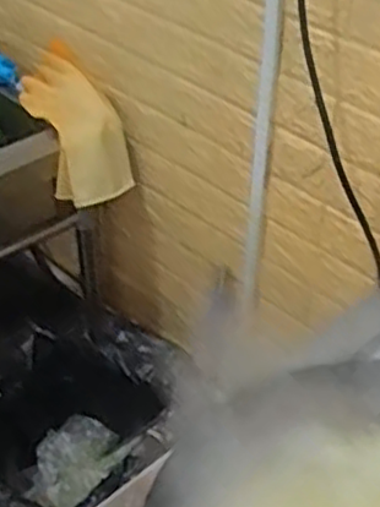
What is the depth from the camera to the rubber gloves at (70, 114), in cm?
120.5
